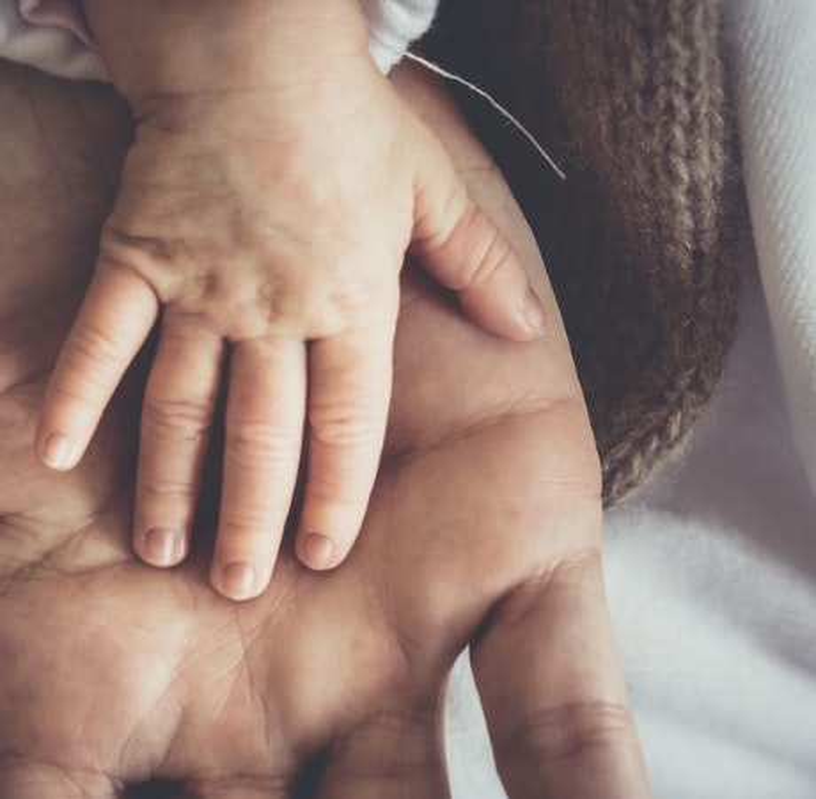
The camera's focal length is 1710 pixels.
I'd like the distance from the camera to the white thread near (492,103). Measure in centimeters. Roughly is fine. Spell it out.
Answer: Twenty-five centimetres
